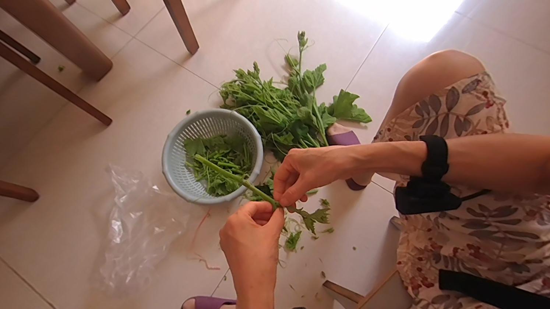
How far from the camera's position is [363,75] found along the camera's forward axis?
0.839 m

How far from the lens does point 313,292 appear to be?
26.12 inches

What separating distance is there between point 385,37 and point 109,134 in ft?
3.603

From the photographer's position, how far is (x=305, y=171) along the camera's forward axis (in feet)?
1.033

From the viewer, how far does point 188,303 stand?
632 millimetres

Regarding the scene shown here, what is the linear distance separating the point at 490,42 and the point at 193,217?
1396 millimetres

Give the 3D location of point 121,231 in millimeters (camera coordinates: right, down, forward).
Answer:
(-400, 201, 608)

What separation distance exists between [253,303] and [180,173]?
0.559 metres

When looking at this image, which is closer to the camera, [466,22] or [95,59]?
[95,59]

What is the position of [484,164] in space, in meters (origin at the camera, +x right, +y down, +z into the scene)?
(0.242, 0.011, 0.269)

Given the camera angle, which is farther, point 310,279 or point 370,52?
point 370,52

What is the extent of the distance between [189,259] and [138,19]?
3.173ft

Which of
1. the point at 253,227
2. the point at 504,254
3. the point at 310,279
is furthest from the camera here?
the point at 310,279

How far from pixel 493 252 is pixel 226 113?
2.122 ft

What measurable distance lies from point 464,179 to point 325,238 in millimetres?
479

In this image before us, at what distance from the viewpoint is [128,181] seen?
67.8 cm

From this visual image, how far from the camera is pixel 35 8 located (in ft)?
2.103

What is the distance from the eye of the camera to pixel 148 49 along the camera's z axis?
3.028 ft

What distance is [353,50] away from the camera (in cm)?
91.9

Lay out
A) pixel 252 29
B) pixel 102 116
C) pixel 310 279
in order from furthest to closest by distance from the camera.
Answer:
pixel 252 29 > pixel 102 116 > pixel 310 279

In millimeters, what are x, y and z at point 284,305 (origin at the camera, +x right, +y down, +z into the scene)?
(25, 414, 642)

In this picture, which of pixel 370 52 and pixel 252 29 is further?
pixel 252 29

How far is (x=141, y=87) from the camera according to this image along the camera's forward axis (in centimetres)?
85.8
